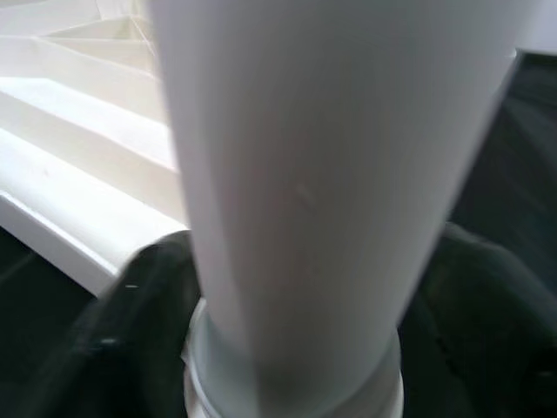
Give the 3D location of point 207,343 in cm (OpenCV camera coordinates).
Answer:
(-1.5, 2.9, 7.3)

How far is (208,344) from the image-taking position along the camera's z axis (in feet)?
0.238

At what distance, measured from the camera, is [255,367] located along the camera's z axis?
6.9cm

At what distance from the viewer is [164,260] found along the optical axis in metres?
0.068

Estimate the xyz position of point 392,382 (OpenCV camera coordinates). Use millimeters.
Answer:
(22, 35, 70)

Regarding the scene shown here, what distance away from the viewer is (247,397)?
0.069 metres

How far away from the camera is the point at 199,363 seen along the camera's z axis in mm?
72

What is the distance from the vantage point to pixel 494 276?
2.53 inches

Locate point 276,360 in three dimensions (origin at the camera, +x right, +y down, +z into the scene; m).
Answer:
(0.000, 0.030, 0.068)

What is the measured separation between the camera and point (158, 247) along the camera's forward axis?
7.3 cm

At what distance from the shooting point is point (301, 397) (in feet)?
0.216

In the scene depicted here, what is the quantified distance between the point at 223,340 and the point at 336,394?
0.024 m

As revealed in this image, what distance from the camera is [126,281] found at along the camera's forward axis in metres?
0.062

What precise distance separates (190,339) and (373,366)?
0.038 meters
